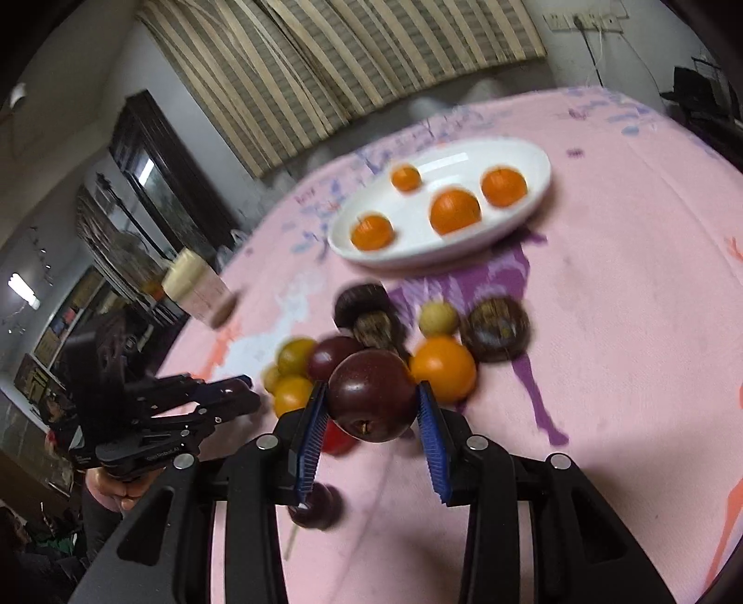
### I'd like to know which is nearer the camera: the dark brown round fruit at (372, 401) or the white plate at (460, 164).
dark brown round fruit

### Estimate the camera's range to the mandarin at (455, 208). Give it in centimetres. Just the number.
20.4

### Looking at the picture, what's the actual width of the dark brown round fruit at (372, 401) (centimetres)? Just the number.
3.5

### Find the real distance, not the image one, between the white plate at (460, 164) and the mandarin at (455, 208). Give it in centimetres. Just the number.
17.7

